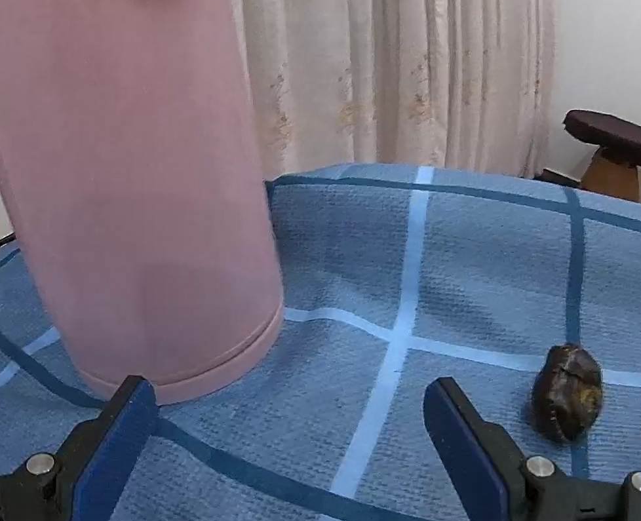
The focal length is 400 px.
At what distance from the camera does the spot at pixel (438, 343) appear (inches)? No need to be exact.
The spot at pixel (438, 343) sits about 8 in away.
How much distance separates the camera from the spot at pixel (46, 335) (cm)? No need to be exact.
I'd say 21 cm.
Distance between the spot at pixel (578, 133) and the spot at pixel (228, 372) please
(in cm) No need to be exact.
I'd say 196 cm.
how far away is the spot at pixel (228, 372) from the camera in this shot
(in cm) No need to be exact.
I'd say 19 cm.
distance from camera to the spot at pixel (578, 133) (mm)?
1544 mm.
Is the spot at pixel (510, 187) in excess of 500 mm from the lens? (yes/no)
no
